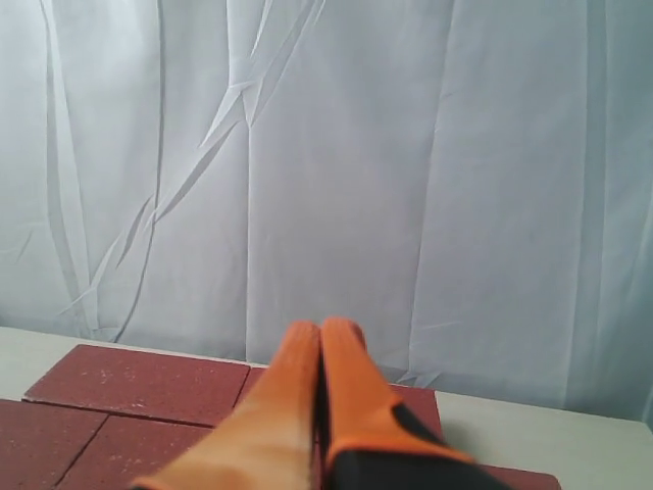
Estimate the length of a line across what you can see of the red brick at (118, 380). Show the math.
Real span ≈ 23.2 cm
Endpoints: (49, 372), (236, 396)
Span in pixels = √((236 − 49)² + (396 − 372)²) = 189 px
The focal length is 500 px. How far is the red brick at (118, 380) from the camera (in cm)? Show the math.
Depth = focal length × real span ÷ span in pixels = 500 × 23.2 ÷ 189 = 61.4 cm
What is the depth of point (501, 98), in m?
0.609
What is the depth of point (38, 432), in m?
0.521
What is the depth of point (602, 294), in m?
0.657
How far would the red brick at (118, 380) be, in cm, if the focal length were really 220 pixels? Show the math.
Depth = focal length × real span ÷ span in pixels = 220 × 23.2 ÷ 189 = 27.0 cm
